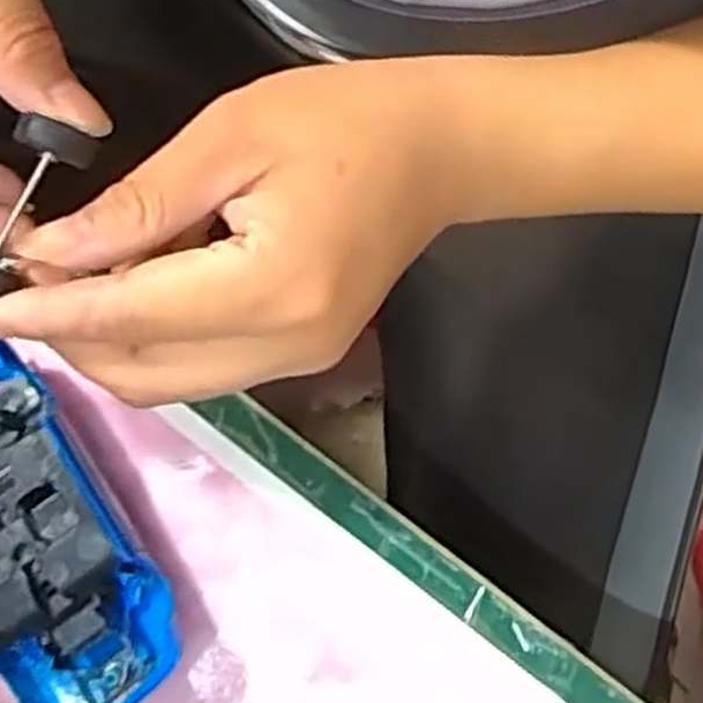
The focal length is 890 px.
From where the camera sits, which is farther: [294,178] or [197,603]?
[197,603]

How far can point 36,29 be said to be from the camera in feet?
0.809

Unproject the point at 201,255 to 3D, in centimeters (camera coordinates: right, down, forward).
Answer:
(-3.8, -2.6, 23.5)

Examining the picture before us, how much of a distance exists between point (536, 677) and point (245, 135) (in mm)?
205

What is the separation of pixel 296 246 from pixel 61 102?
8.2cm

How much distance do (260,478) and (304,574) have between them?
0.036 m

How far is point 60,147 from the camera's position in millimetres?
250

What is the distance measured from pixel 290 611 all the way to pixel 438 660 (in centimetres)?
5.3

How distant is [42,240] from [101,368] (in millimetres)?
37

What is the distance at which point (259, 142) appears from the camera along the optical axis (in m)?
0.241

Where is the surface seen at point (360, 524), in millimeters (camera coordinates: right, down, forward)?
(5, 59, 332)

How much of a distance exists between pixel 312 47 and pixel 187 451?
194 mm

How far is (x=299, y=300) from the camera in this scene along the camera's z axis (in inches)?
9.11

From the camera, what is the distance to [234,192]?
247 millimetres

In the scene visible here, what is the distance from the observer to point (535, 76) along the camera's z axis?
266 millimetres

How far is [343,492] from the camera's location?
33.6 cm

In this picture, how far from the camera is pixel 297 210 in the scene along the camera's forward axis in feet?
0.762

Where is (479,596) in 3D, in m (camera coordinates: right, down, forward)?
(0.046, 0.083, 0.324)

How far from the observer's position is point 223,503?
0.338m
